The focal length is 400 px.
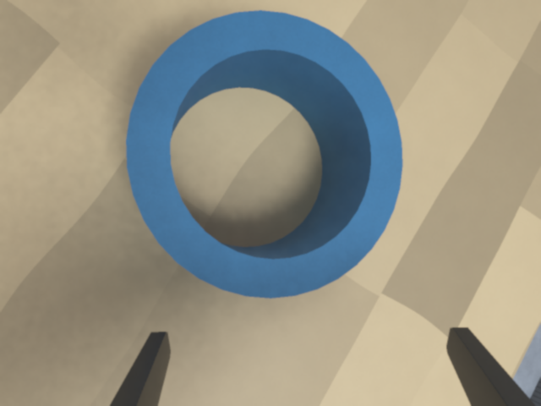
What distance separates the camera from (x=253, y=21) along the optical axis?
14.5 centimetres

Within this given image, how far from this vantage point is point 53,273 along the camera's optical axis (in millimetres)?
169

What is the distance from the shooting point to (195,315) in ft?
0.607

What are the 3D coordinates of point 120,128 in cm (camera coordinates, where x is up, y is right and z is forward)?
(3.2, -6.6, 17.7)

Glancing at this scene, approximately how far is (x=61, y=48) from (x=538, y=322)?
0.956 ft

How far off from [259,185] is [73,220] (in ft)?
0.272

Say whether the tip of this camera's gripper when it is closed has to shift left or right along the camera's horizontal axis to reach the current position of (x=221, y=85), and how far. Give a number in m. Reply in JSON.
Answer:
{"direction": "left", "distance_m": 0.034}

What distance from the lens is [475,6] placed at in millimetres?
231

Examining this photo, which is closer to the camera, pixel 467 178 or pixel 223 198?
pixel 223 198

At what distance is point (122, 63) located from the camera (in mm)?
178

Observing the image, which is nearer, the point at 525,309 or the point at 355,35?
the point at 355,35

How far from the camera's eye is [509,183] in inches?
9.27

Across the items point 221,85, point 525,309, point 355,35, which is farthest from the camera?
point 525,309

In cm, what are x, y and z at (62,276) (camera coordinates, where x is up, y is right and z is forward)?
(-3.1, -8.7, 17.0)

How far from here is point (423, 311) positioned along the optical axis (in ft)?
0.716

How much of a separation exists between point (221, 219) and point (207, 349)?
60 millimetres

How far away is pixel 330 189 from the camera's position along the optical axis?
0.624 ft

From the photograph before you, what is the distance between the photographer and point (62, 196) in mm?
171

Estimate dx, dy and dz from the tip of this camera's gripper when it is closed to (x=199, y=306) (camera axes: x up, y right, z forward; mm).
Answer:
(-4, -45, 55)

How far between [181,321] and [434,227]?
14.1 centimetres

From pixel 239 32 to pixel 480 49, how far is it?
0.160m

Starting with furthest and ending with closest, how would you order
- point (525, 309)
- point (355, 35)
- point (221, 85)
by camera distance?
point (525, 309) → point (355, 35) → point (221, 85)

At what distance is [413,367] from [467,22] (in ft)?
0.636

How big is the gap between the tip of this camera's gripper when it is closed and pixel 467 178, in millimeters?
150

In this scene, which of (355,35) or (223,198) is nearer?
(223,198)

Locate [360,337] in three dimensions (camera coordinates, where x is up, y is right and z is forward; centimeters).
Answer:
(-6.9, 4.6, 20.8)
